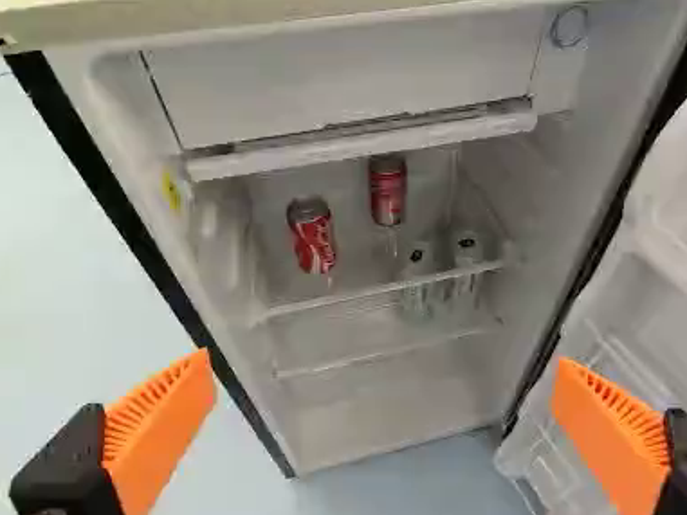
How much farther from the camera is the surface at (231, 492) than the surface at (478, 153)? Round it.
around 0.12 meters
At what distance from the camera does the surface at (365, 370) appear? Round it.
around 0.90 meters
What's the range from the camera to the surface at (229, 469)? Round it.
around 0.84 meters
Who's closer to the camera, the surface at (24, 112) or the surface at (637, 379)?
the surface at (637, 379)
dist the surface at (365, 370) to the surface at (231, 492)? Round it.
around 0.33 meters
How far apart, point to point, are the surface at (637, 379) and the surface at (24, 112)? Round it.
around 2.34 meters
How far is the surface at (76, 220) from me, looking through this camera? Round it.
around 1.41 meters
